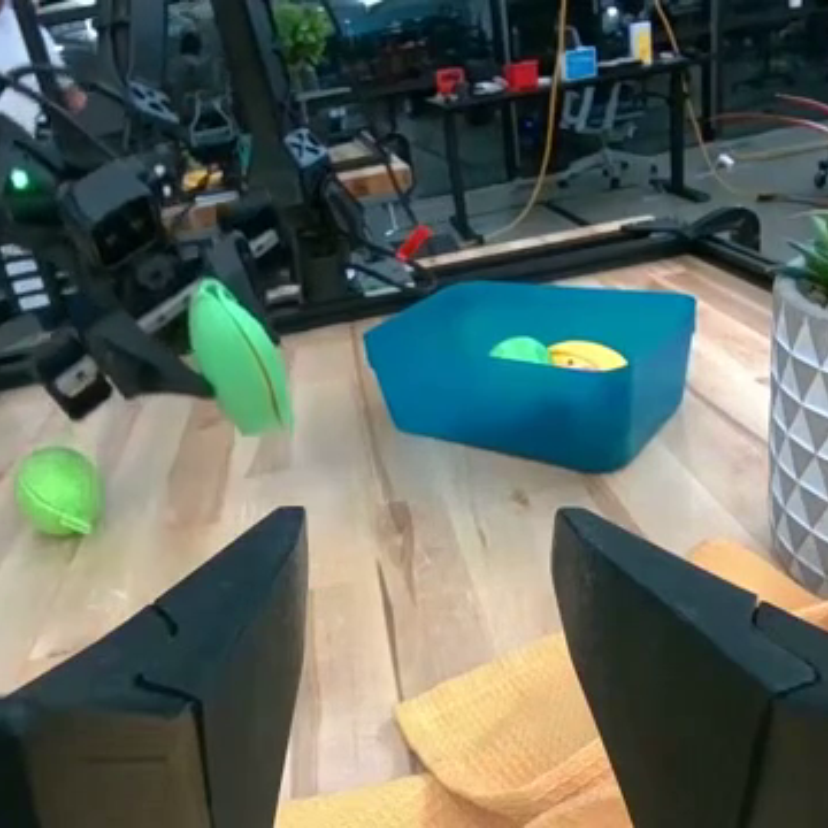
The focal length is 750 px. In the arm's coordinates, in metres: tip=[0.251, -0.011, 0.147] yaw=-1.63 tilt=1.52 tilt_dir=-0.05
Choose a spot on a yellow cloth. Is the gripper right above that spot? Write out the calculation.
Yellow cloth: at (497, 727)
Spot straight below the gripper: below the picture
Offset right in the picture ≈ 0.005 m
Offset up in the picture ≈ 0.111 m
Picture right, in the arm's axes = (cos(yaw), sin(yaw)) = (cos(-1.63), sin(-1.63)) = (-0.059, -0.998)
Picture up, in the arm's axes = (-sin(yaw), cos(yaw)) = (0.998, -0.059)
Move = offset right × picture right + offset up × picture up = 0.005 × (-0.059, -0.998) + 0.111 × (0.998, -0.059) = (0.110, -0.012) m
Target = tip + move = (0.251, -0.011) + (0.110, -0.012) = (0.361, -0.023) m
Length of the move = √(0.110² + (-0.012)²) = 0.111 m
Lined up (within 0.02 m)? 0.111 ≥ 0.02, so no
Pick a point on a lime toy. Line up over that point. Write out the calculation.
Lime toy: at (56, 484)
Spot straight below the gripper: below the picture
Offset right in the picture ≈ -0.235 m
Offset up in the picture ≈ 0.307 m
Picture right, in the arm's axes = (cos(yaw), sin(yaw)) = (cos(-1.63), sin(-1.63)) = (-0.059, -0.998)
Picture up, in the arm's axes = (-sin(yaw), cos(yaw)) = (0.998, -0.059)
Move = offset right × picture right + offset up × picture up = -0.235 × (-0.059, -0.998) + 0.307 × (0.998, -0.059) = (0.320, 0.216) m
Target = tip + move = (0.251, -0.011) + (0.320, 0.216) = (0.571, 0.205) m
Length of the move = √(0.320² + 0.216²) = 0.386 m
Lined up already (within 0.02 m)? 0.386 ≥ 0.02, so no
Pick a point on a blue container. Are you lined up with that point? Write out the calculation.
Blue container: at (569, 417)
Spot straight below the gripper: below the picture
Offset right in the picture ≈ 0.073 m
Offset up in the picture ≈ 0.285 m
Picture right, in the arm's axes = (cos(yaw), sin(yaw)) = (cos(-1.63), sin(-1.63)) = (-0.059, -0.998)
Picture up, in the arm's axes = (-sin(yaw), cos(yaw)) = (0.998, -0.059)
Move = offset right × picture right + offset up × picture up = 0.073 × (-0.059, -0.998) + 0.285 × (0.998, -0.059) = (0.280, -0.090) m
Target = tip + move = (0.251, -0.011) + (0.280, -0.090) = (0.531, -0.101) m
Length of the move = √(0.280² + (-0.090)²) = 0.294 m
Lined up (within 0.02 m)? 0.294 ≥ 0.02, so no
